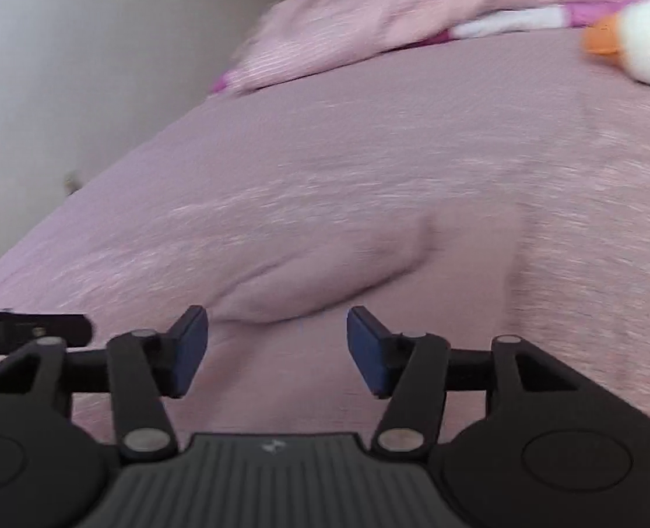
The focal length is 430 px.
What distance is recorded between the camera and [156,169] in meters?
0.722

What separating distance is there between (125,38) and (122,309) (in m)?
1.957

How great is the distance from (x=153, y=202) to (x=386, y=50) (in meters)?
0.650

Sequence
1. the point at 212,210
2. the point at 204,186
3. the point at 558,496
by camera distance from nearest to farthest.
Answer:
the point at 558,496 → the point at 212,210 → the point at 204,186

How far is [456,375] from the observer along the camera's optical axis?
3.70 inches

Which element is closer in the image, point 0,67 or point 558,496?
point 558,496

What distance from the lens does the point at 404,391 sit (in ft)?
0.250

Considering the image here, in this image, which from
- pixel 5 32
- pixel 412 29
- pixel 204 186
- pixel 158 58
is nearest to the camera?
pixel 204 186

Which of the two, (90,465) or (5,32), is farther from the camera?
(5,32)

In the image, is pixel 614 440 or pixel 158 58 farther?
pixel 158 58

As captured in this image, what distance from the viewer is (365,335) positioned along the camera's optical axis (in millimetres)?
118

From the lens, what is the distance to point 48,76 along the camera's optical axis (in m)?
1.449

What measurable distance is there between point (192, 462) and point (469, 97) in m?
0.615

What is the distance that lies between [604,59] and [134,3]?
7.069 ft

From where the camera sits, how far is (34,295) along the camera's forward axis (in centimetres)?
48.1

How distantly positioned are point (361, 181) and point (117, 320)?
289mm

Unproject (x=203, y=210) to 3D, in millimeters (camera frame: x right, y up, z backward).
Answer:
(-149, 64, -516)

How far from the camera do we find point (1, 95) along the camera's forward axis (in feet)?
4.177

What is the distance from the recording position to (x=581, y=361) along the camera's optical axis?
8.41 inches

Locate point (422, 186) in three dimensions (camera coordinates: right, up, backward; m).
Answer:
(0.097, 0.074, -0.414)

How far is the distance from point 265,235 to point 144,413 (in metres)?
0.364

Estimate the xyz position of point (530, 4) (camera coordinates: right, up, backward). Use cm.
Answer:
(47.9, 55.3, -76.4)

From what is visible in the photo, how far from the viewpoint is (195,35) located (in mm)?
2173
